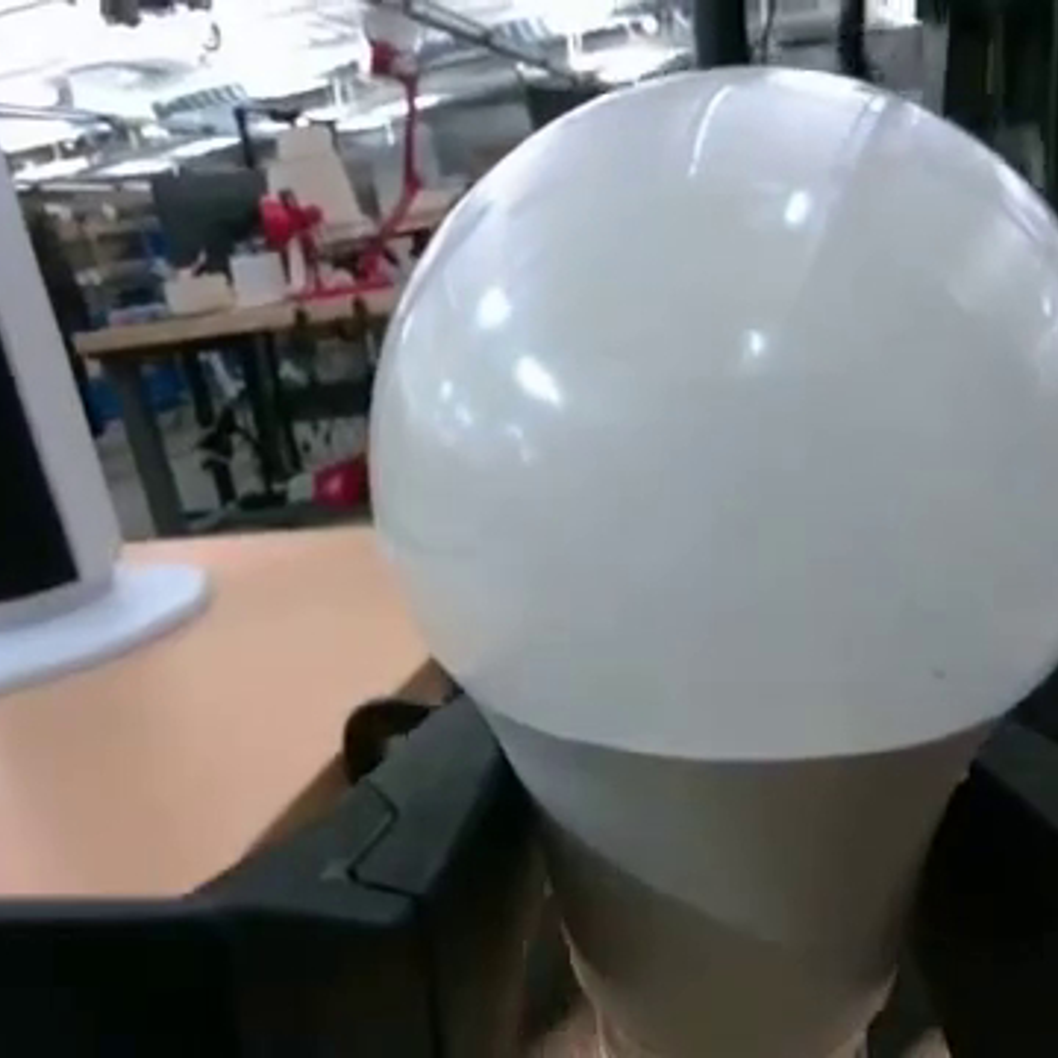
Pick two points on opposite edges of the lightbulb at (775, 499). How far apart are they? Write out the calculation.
Actual span: about 6.1 cm
Endpoints: (603, 99), (928, 852)
Span in pixels = sqrt((928 - 603)^2 + (852 - 99)^2) = 820 px
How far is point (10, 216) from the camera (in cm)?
80.1
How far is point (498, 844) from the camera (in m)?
0.079
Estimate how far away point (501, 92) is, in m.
4.702
